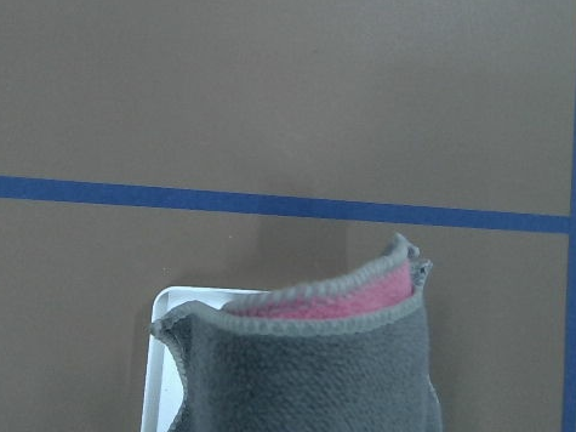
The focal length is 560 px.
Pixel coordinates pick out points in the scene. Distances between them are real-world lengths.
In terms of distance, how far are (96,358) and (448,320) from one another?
7.25 inches

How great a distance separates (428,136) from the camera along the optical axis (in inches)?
12.17

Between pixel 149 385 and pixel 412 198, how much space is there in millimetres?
166

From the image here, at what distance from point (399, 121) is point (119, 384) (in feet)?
0.64

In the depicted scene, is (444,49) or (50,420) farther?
(444,49)

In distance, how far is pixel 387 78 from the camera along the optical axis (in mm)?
303

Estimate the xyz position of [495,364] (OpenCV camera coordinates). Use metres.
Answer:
(0.116, 0.083, 0.320)

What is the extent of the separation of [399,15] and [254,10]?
8.1cm

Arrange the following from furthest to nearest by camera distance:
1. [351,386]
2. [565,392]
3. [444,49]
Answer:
[565,392], [444,49], [351,386]

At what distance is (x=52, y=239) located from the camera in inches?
10.41

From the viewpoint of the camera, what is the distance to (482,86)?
31.6cm

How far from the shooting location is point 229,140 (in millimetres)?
283

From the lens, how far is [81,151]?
0.27 meters

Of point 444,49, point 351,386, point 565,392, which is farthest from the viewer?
point 565,392

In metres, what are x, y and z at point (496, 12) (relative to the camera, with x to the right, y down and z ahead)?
(0.118, -0.115, 0.318)

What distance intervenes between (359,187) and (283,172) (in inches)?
1.66

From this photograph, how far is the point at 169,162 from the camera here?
0.28 meters

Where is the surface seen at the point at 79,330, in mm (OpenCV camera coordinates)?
(-99, 54, 268)

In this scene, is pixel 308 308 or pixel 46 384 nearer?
pixel 308 308

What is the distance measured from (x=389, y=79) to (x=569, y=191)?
0.13 metres

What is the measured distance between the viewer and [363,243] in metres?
0.30

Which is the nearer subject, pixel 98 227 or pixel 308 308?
pixel 308 308

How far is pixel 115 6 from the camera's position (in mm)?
269
